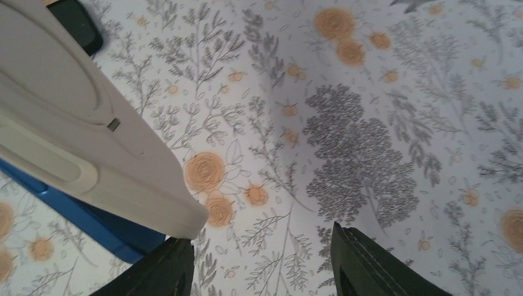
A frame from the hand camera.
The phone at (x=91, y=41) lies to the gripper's left.
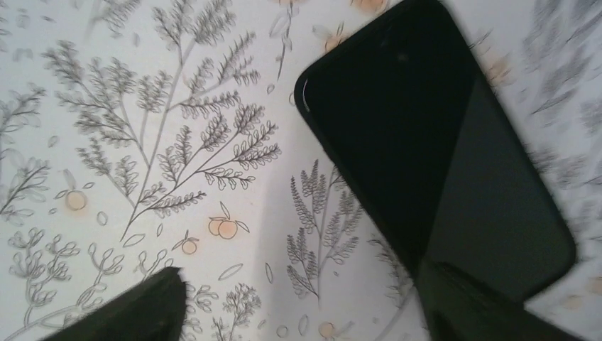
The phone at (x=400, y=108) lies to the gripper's right.
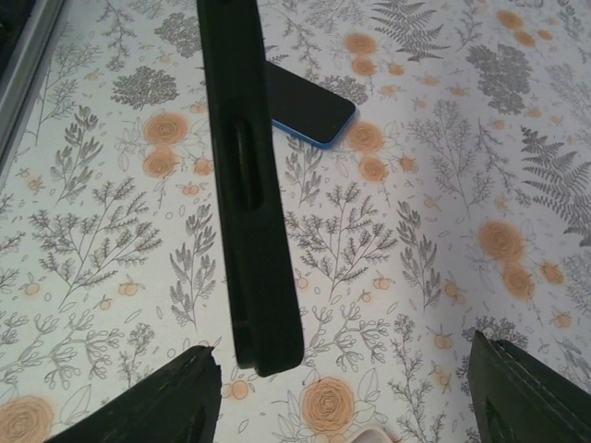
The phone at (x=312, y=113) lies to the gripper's left.
